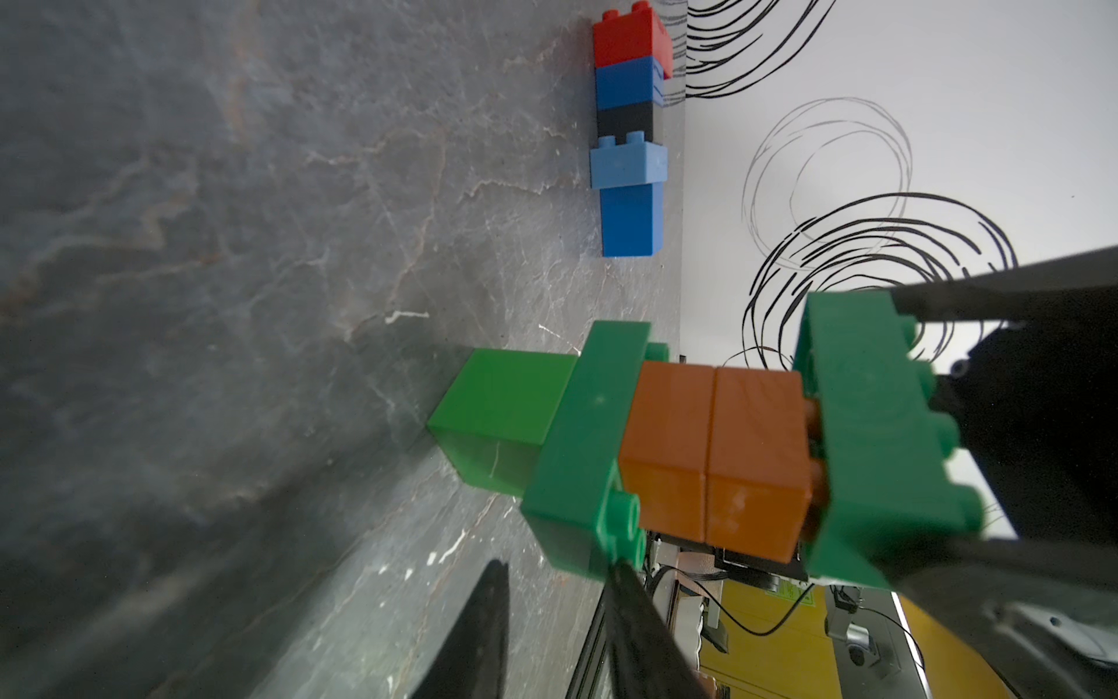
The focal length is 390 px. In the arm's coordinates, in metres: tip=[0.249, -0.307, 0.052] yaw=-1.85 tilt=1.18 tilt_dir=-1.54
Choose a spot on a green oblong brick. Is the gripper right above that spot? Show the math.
Green oblong brick: pixel (580, 447)
Going straight down, the gripper lands at: (555, 575)
Gap right in the image ≈ 0.006 m
Gap up in the image ≈ 0.030 m
Image right, in the arm's axes = (cos(yaw), sin(yaw)) = (cos(-1.85), sin(-1.85)) = (-0.276, -0.961)
Image up, in the arm's axes = (-sin(yaw), cos(yaw)) = (0.961, -0.276)
Move = gap right × image right + gap up × image up = 0.006 × (-0.276, -0.961) + 0.030 × (0.961, -0.276) = (0.027, -0.014) m
New position = tip + move = (0.249, -0.307) + (0.027, -0.014) = (0.276, -0.321) m
Length of the move = √(0.027² + (-0.014)²) = 0.030 m
Lined up (within 0.02 m)? 0.030 ≥ 0.02, so no
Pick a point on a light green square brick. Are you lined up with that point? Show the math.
Light green square brick: pixel (503, 405)
Going straight down, the gripper lands at: (555, 575)
Gap right in the image ≈ 0.014 m, after correcting for the viewing angle (in raw pixels, the point is left of the landing spot)
Gap up in the image ≈ 0.033 m
Image right, in the arm's axes = (cos(yaw), sin(yaw)) = (cos(-1.85), sin(-1.85)) = (-0.276, -0.961)
Image up, in the arm's axes = (-sin(yaw), cos(yaw)) = (0.961, -0.276)
Move = gap right × image right + gap up × image up = 0.014 × (-0.276, -0.961) + 0.033 × (0.961, -0.276) = (0.028, -0.023) m
New position = tip + move = (0.249, -0.307) + (0.028, -0.023) = (0.277, -0.330) m
Length of the move = √(0.028² + (-0.023)²) = 0.036 m
Lined up (within 0.02 m)? 0.036 ≥ 0.02, so no
